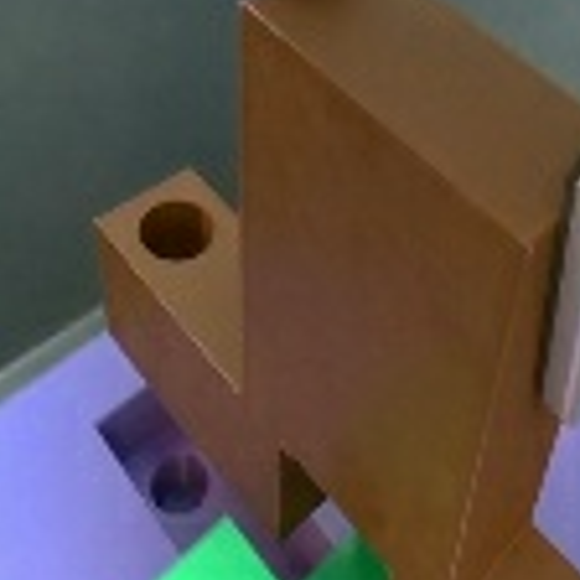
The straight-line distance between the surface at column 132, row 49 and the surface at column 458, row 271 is 9.7 inches.
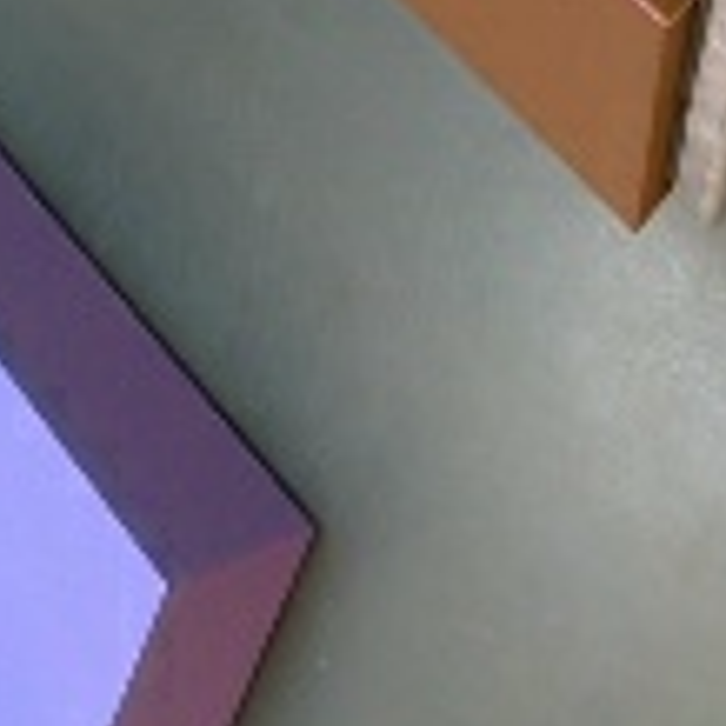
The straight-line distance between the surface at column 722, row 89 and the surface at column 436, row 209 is 4.7 inches.
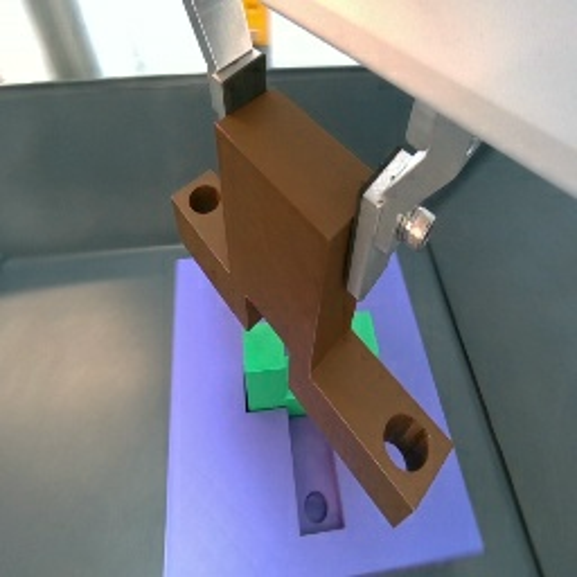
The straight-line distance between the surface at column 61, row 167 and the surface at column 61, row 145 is 0.8 inches.
